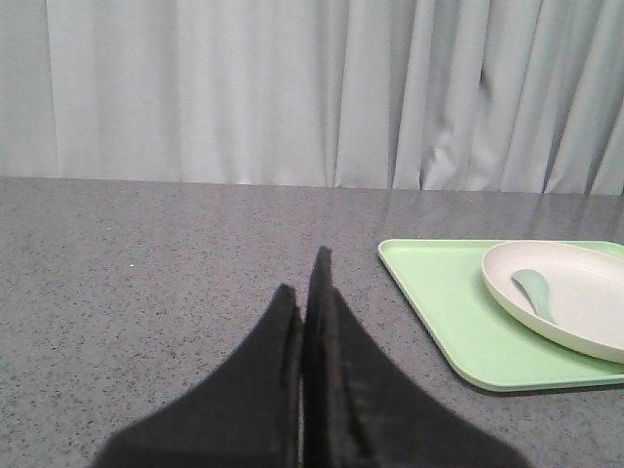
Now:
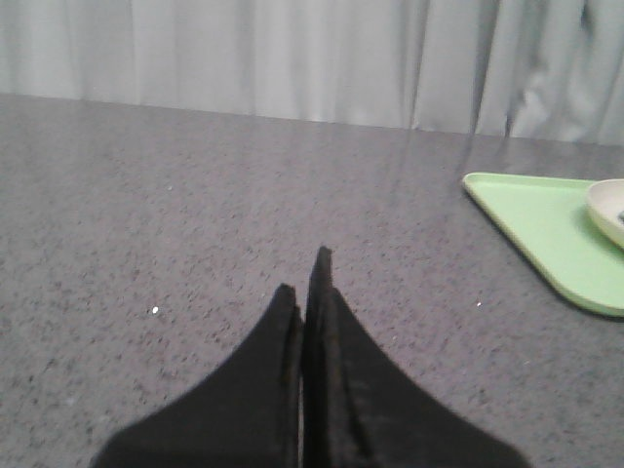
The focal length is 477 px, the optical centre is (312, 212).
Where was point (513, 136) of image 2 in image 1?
[426, 188]
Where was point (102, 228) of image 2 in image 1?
[22, 340]
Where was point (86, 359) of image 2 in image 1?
out of view
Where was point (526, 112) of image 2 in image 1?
[436, 167]
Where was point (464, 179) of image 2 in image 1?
[379, 247]
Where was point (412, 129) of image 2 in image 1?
[335, 187]
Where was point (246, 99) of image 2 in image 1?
[172, 166]
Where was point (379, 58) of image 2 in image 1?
[300, 124]
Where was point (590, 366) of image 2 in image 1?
hidden
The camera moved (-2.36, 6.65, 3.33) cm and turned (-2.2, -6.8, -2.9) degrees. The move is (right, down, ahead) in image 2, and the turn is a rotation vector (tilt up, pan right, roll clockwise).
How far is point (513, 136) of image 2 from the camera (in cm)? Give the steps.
In image 1: (426, 188)
Lens distortion: small
Without the rotation = (426, 188) rotated by (2.2, 6.8, 2.9) degrees = (490, 176)
Shift in y = 176 - 136 = 40 px
Pixels from centre = 176 - 212 = -36 px
Depth = (focal length · move down - pixels from centre · move ahead) / shift = (477 · 6.65 - (-36) · 3.33) / 40 = (3172.05 - (-119.88)) / 40 = 3291.93 / 40 = 82.3 cm
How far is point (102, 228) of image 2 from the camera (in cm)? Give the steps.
In image 1: (22, 340)
Lens distortion: small
Without the rotation = (22, 340) rotated by (2.2, 6.8, 2.9) degrees = (92, 301)
Shift in y = 301 - 228 = 73 px
Pixels from centre = 301 - 212 = 89 px
Depth = (focal length · move down - pixels from centre · move ahead) / shift = (477 · 6.65 - 89 · 3.33) / 73 = (3172.05 - 296.37) / 73 = 2875.68 / 73 = 39.4 cm
